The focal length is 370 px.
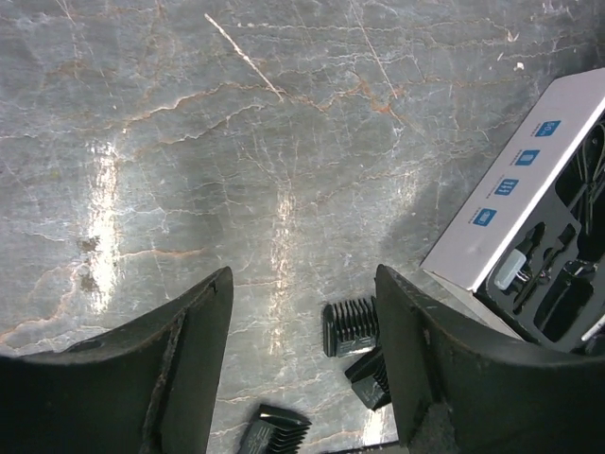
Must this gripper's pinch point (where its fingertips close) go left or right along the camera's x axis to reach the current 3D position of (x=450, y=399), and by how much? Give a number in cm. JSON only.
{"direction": "right", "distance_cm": 3.0}

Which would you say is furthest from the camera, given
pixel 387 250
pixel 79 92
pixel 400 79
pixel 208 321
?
pixel 387 250

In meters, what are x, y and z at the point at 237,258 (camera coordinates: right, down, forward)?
(-0.050, 0.022, 0.264)

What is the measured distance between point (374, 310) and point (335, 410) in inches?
3.84

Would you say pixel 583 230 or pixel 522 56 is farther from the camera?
pixel 583 230

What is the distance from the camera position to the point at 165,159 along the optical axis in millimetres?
236

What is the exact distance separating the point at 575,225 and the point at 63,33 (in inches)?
14.95

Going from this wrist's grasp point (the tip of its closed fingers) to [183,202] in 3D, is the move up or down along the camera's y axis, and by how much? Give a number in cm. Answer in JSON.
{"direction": "up", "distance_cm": 3.5}

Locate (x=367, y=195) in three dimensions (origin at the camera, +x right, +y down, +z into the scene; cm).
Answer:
(4.6, -2.6, 28.8)

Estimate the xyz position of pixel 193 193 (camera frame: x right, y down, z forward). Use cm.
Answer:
(-7.6, -2.3, 24.6)

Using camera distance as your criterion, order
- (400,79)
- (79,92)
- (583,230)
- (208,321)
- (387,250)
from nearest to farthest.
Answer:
(208,321)
(79,92)
(400,79)
(387,250)
(583,230)

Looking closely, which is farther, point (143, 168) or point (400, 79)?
point (400, 79)

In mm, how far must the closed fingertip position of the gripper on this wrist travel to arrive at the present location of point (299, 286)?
138

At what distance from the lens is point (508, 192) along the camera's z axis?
285 mm

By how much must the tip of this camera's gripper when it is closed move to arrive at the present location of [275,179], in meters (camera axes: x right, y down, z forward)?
(-0.021, -0.053, 0.112)

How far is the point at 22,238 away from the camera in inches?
8.62

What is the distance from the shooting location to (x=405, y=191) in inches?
11.73

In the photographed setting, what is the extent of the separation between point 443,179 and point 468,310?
0.428 ft

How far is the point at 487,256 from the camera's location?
264mm

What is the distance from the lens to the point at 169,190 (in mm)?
241

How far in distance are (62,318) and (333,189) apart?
0.20m

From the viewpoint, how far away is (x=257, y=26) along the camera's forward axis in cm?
23.7

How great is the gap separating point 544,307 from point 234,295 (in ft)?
0.88

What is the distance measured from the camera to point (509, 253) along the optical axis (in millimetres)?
275

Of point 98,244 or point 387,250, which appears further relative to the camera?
point 387,250

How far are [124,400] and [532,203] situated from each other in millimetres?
281

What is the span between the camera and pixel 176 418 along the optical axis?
0.09m
